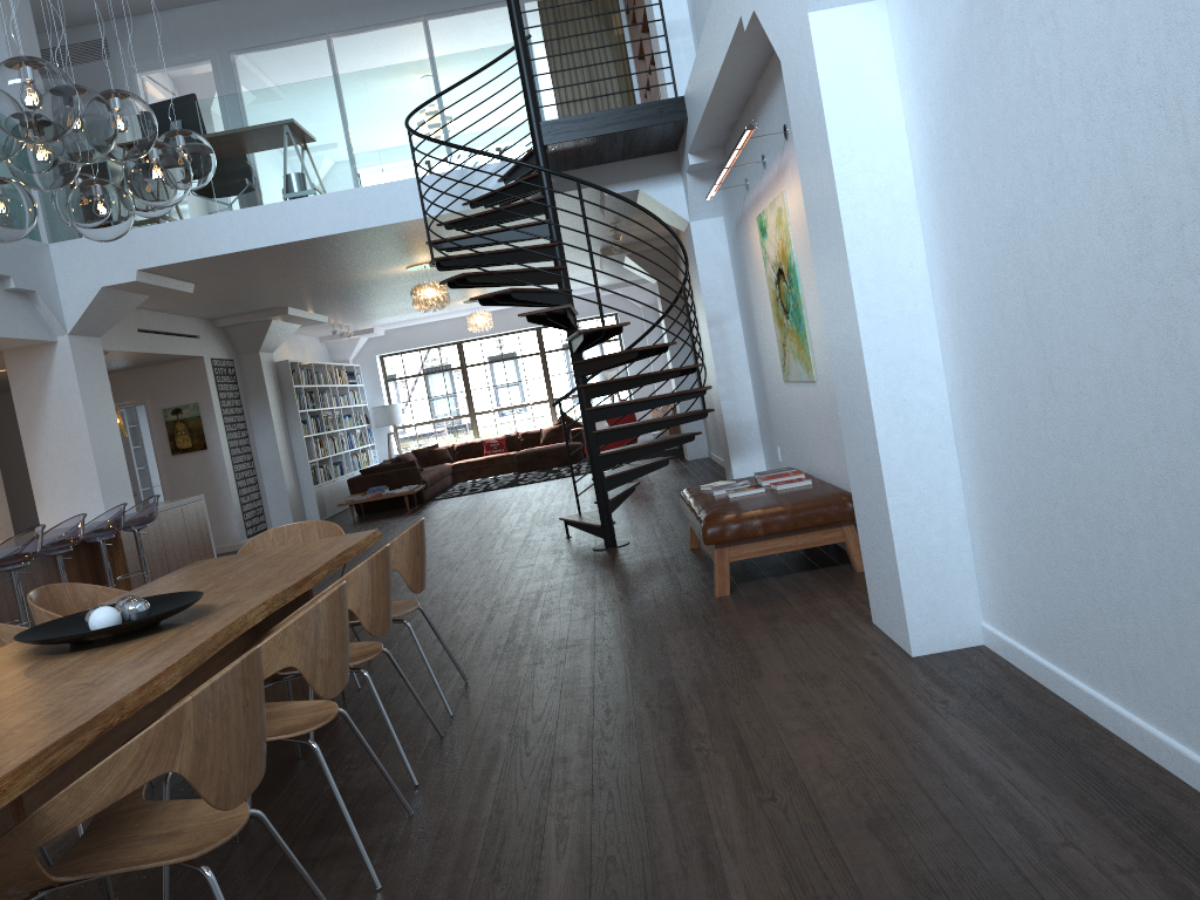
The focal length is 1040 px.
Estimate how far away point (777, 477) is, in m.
6.754
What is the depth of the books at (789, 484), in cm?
644.5
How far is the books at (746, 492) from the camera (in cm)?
647.3
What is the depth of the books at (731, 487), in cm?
673.8
